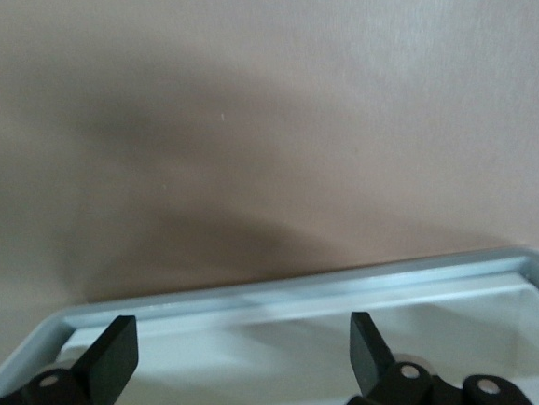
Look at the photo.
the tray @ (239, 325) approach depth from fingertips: 2 cm.
